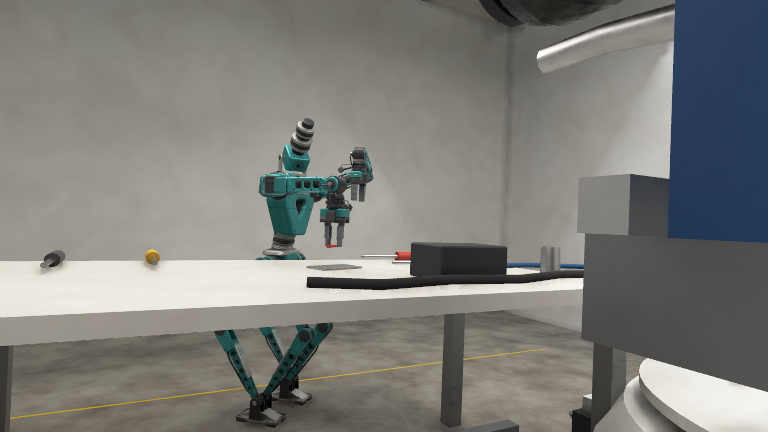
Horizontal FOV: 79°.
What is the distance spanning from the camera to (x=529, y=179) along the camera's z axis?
499.0cm

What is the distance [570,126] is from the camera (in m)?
4.547

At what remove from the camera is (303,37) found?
418.4 centimetres

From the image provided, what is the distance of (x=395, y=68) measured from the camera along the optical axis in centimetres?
462.8

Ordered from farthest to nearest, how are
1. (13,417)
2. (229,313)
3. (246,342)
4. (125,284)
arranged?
(246,342), (13,417), (125,284), (229,313)

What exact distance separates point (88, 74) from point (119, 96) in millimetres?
239

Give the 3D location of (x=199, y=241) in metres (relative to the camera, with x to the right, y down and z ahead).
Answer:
(-1.485, 0.205, 3.790)

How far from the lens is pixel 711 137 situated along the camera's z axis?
0.406 m

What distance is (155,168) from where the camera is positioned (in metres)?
3.635

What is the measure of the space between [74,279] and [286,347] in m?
2.425

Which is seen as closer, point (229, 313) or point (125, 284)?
point (229, 313)

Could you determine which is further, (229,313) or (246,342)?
(246,342)

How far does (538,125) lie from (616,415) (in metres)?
3.960

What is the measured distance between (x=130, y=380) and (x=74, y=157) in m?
1.729

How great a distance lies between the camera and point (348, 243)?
4.408 metres

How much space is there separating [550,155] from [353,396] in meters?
3.283

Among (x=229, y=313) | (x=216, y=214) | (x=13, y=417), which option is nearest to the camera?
(x=229, y=313)

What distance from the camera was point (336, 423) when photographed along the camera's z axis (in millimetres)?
2203

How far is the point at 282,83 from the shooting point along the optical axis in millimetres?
4098

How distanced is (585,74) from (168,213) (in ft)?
12.724

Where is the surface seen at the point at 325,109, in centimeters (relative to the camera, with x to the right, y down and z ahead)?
(-53.3, -97.0, 428.8)

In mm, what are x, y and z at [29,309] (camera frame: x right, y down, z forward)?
(-607, 160, 806)

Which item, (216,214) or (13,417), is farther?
(216,214)
